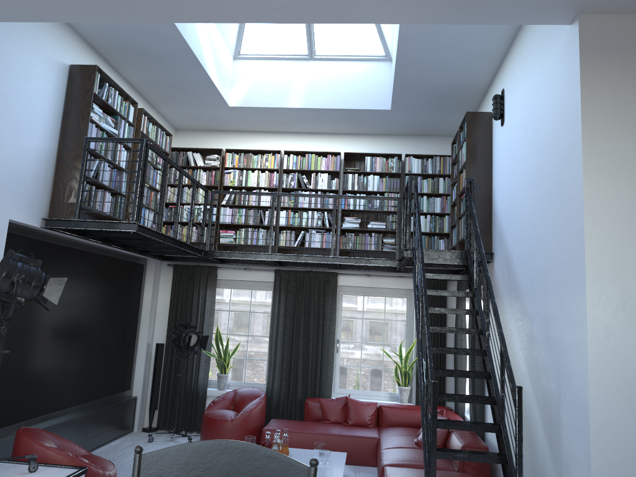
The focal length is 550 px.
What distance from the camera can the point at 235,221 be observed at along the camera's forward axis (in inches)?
320

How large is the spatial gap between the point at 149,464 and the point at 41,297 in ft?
11.5

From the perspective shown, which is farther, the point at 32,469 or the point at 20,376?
the point at 20,376

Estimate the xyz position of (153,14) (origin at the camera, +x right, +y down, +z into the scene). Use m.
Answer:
(-1.20, -1.47, 4.00)

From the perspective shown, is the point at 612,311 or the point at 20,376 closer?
the point at 612,311

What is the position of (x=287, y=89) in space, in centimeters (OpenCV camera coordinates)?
(-42, -175, 760)

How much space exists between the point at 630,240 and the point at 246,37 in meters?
5.65

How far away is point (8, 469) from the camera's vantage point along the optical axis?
4.00 meters

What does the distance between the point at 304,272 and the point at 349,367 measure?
1.53 meters

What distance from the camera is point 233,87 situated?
7681 mm

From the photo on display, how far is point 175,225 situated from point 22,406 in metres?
2.36

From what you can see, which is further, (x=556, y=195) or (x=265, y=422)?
(x=265, y=422)

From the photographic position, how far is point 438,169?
26.2 feet

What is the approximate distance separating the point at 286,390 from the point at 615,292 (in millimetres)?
5396

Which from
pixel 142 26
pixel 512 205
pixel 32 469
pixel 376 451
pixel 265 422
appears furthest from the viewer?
pixel 265 422

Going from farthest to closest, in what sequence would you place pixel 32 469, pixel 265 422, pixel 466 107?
pixel 265 422 > pixel 466 107 > pixel 32 469

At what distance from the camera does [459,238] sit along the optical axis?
259 inches

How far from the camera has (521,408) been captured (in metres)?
3.68

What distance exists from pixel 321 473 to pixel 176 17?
14.1ft

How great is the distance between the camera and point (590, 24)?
3.66 m

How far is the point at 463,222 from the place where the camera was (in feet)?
20.8

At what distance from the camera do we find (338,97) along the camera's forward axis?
24.6 feet

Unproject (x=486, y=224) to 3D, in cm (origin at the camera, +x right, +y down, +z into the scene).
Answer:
(186, 9, 607)
